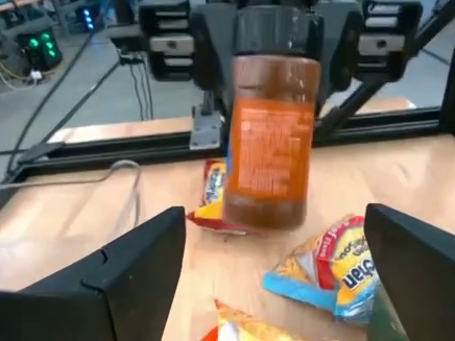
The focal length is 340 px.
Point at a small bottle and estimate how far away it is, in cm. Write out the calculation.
Location: (277, 29)
Edge pixels: (265, 230), (280, 6)
Apparent span = sqrt((280 - 265)^2 + (230 - 6)^2) = 225 px
True span ≈ 9.4 cm
Distance = focal length * true span / apparent span = 340 * 9.4 / 225 = 14.2 cm
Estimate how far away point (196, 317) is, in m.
0.321
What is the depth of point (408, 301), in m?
0.084
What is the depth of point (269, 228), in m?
0.140
